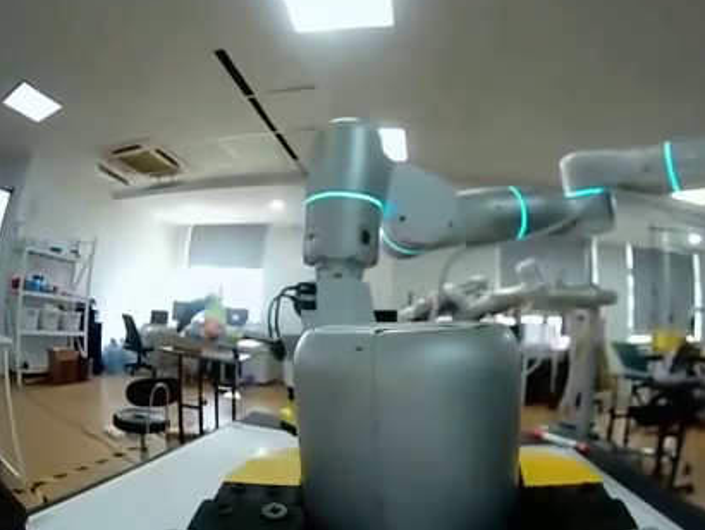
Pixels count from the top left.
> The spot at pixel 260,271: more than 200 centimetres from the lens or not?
yes
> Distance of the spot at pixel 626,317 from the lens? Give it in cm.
about 365.5 centimetres
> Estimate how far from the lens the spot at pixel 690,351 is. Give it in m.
about 1.759 metres
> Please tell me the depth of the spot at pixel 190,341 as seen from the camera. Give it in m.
about 2.015 metres
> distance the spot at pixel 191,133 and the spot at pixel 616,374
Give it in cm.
about 415.4 centimetres
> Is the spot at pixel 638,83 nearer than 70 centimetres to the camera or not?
no
